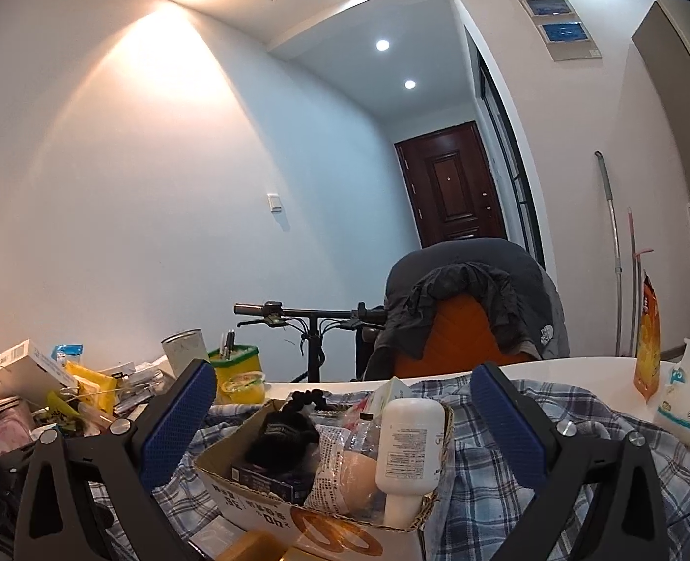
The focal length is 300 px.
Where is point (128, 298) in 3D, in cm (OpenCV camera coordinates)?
(-66.3, 5.7, 75.3)

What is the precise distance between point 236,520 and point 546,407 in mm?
329

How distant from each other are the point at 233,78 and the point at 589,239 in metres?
1.960

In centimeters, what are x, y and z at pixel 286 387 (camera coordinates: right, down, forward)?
(-12.1, 22.2, 59.3)

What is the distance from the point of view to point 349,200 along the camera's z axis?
7.489ft

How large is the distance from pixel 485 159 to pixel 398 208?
143.3 cm

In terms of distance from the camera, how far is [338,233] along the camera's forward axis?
80.46 inches

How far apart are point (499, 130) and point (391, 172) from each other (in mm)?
1506

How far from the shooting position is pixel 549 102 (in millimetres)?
993

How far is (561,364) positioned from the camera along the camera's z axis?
374 mm

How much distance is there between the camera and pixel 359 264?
2248mm

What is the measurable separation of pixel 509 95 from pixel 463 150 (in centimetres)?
272.5

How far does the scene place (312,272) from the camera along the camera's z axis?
5.559ft

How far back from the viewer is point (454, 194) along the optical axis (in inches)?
148.00

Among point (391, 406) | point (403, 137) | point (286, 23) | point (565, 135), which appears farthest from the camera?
point (403, 137)

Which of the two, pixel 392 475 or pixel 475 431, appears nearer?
pixel 392 475

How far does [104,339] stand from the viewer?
65.5 centimetres

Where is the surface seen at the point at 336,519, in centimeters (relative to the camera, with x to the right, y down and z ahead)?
(-0.5, 14.5, 14.0)

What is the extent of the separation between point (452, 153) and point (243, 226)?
3.368 m

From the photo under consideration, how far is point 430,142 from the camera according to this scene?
12.200 ft

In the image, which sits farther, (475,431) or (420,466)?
(475,431)

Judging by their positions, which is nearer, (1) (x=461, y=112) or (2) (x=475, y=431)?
(2) (x=475, y=431)

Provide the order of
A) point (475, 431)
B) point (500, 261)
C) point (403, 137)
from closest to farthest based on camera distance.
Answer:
point (475, 431), point (500, 261), point (403, 137)
